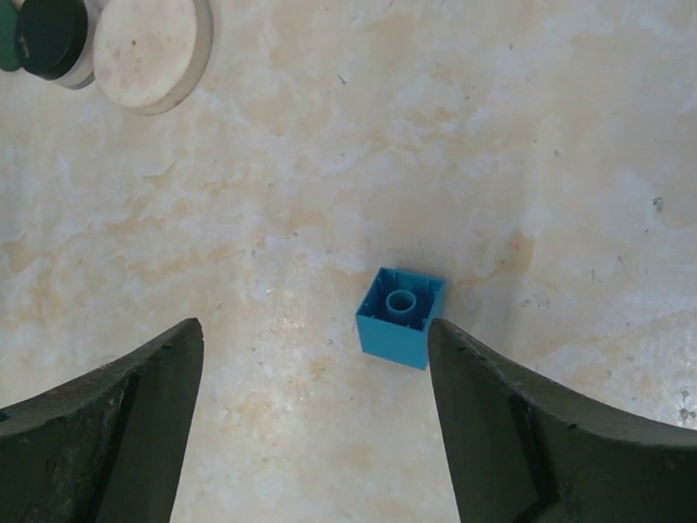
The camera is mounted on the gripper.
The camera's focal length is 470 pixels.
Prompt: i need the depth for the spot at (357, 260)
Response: 242 millimetres

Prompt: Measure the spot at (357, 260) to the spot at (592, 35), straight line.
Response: 144 millimetres

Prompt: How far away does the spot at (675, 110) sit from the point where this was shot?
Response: 193 millimetres

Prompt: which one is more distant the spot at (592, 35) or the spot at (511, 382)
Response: the spot at (592, 35)

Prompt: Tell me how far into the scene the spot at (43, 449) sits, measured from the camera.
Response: 62 millimetres

